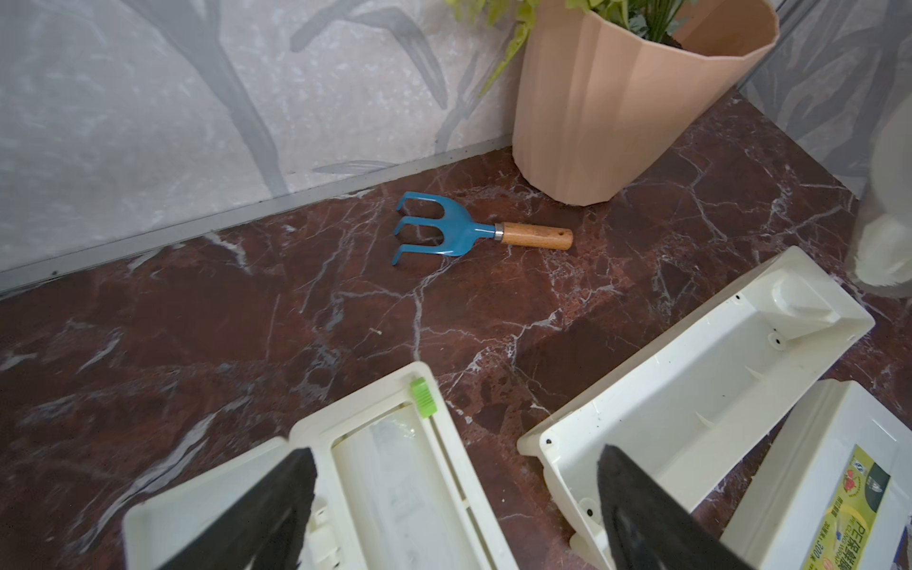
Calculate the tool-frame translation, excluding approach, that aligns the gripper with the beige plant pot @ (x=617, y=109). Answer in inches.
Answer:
5.4 in right, then 3.5 in up.
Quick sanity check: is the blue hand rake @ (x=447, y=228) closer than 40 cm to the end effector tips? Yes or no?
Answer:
Yes.
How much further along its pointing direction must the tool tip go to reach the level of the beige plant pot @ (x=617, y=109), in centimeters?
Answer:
About 23.8 cm.
